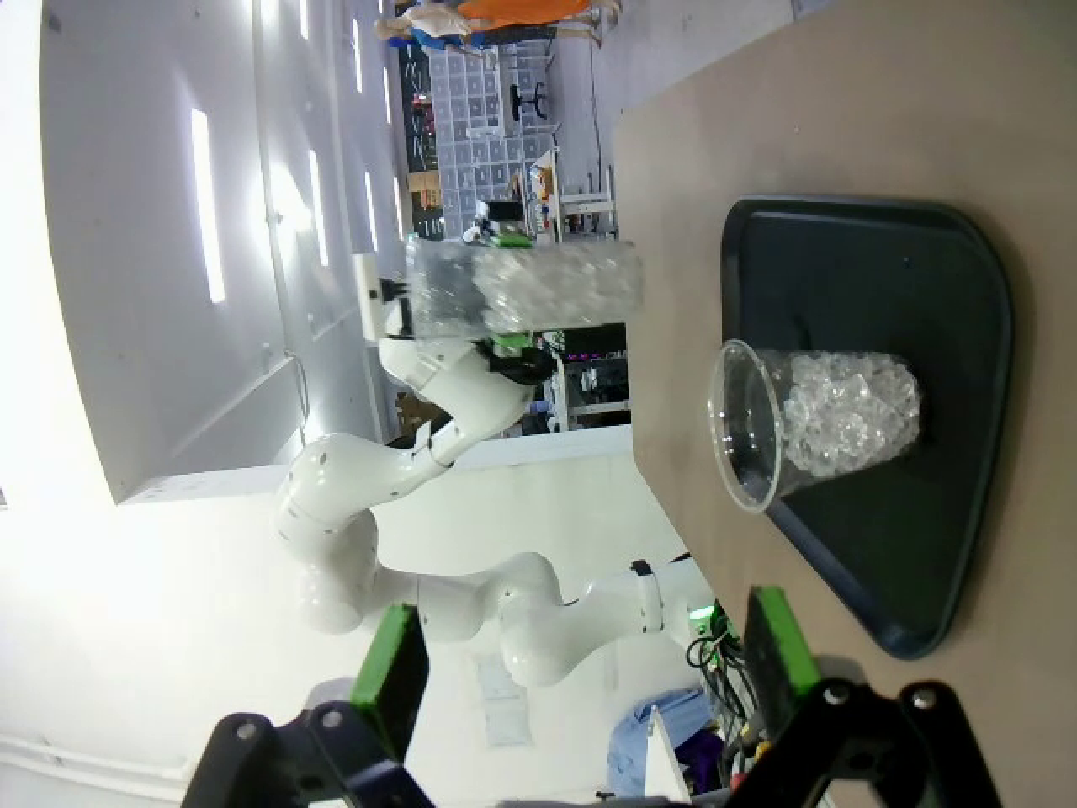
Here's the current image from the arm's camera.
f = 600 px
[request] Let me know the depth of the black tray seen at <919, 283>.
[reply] 27.9 centimetres.
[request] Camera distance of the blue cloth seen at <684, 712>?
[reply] 223.1 centimetres.
